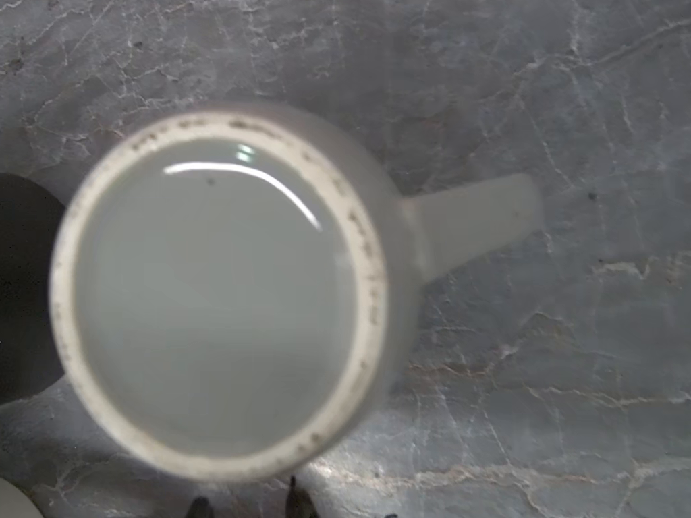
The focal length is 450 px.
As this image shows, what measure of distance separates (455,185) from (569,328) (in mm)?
58

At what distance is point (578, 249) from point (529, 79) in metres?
0.056

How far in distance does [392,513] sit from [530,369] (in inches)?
2.66

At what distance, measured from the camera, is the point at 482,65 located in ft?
0.554

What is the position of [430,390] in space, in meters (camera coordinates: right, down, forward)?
(0.028, 0.043, 0.171)

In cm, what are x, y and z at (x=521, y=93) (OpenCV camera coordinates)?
(5.6, -5.2, 16.9)

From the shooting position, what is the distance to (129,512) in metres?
0.168

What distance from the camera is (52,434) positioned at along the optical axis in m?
0.167

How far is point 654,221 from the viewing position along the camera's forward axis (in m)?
0.172

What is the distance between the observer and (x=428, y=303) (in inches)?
6.69

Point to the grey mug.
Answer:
[225, 295]

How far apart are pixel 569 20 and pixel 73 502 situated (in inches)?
9.72

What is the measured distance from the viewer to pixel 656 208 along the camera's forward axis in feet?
0.564

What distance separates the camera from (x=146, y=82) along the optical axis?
16.4 centimetres

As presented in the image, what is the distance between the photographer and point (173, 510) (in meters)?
0.169
